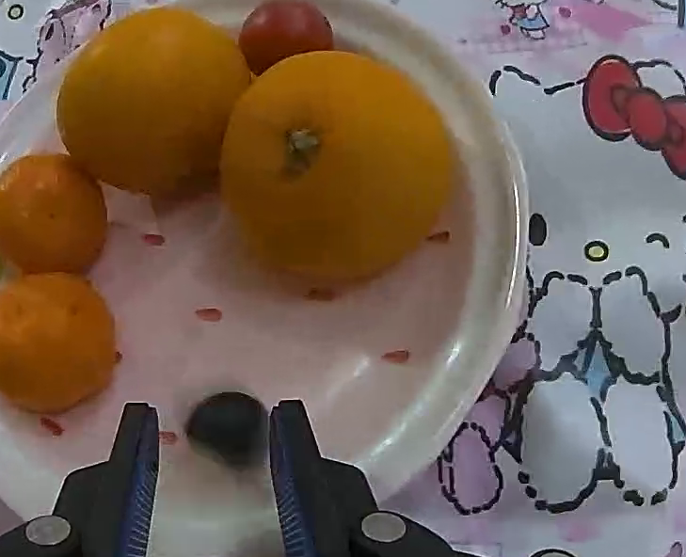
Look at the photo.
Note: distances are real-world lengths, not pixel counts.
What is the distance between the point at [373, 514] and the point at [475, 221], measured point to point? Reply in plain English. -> Around 0.091 metres, point to point.
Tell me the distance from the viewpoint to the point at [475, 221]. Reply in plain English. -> 0.154 metres.
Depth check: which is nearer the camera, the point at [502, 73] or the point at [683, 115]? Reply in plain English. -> The point at [683, 115], it seems.
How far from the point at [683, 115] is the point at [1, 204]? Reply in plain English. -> They're about 0.220 metres apart.
